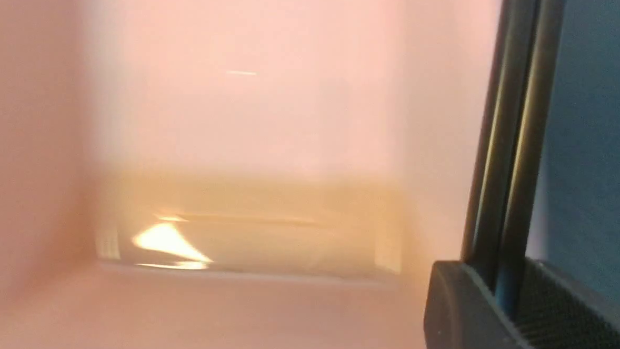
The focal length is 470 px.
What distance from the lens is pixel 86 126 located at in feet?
0.886

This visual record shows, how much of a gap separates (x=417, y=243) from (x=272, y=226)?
0.279 feet

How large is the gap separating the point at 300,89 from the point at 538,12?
0.184 m

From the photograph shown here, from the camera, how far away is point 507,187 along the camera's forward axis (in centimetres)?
10.8

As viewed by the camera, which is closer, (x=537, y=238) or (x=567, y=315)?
(x=567, y=315)

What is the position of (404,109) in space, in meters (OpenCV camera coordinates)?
(0.055, -0.038, 0.278)

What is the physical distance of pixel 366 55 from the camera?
0.911 ft

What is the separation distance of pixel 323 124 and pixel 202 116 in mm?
71

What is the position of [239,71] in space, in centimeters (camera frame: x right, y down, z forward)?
(-4.1, -6.0, 27.5)

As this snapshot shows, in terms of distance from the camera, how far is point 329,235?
0.911 ft

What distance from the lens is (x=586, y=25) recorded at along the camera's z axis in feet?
0.912

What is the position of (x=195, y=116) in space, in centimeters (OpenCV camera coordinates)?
(-6.6, -3.4, 27.4)

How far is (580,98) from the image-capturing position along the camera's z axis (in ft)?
0.917

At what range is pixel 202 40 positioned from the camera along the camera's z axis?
0.900ft

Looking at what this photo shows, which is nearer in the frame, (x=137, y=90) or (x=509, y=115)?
(x=509, y=115)

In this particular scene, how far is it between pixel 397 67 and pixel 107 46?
167 mm

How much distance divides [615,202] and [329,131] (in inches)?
6.72

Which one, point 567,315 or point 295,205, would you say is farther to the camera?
point 295,205

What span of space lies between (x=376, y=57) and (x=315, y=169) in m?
0.074

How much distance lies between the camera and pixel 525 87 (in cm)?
10.5

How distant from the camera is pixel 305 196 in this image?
0.910 ft
